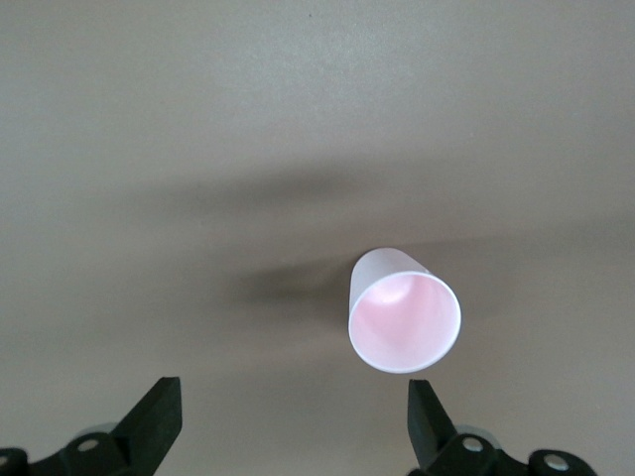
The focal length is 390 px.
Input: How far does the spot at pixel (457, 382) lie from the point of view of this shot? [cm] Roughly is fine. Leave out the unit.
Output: 37
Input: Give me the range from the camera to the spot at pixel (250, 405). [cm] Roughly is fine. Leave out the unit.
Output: 36
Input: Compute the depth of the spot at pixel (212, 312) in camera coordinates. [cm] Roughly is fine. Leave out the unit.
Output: 33
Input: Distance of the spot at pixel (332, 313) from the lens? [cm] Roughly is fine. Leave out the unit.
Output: 34
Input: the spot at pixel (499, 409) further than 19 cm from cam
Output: Yes
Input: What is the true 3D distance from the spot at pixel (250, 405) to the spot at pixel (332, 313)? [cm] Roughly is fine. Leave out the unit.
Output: 12
